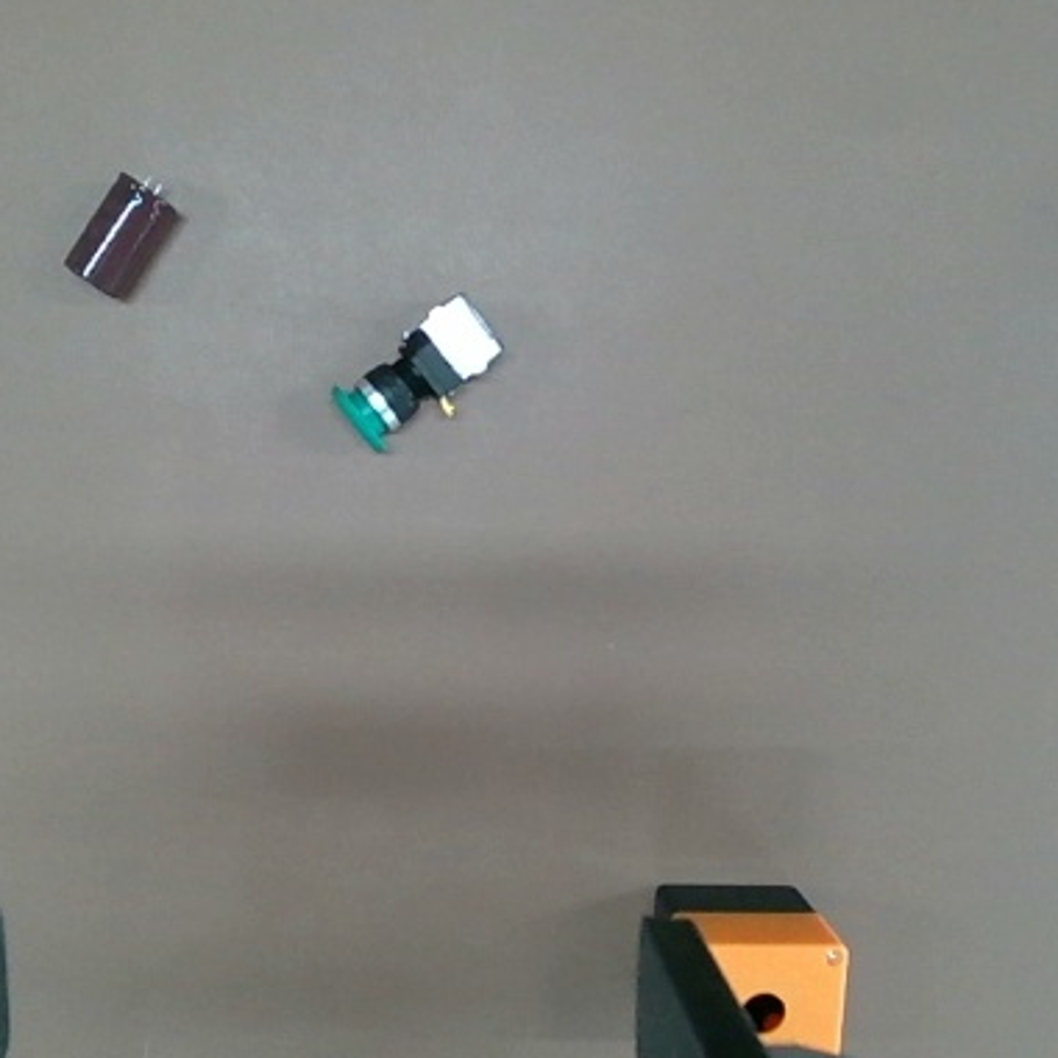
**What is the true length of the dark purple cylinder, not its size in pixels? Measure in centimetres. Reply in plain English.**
5.3 centimeters or so.

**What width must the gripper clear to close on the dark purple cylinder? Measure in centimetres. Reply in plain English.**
3.2 centimeters wide.

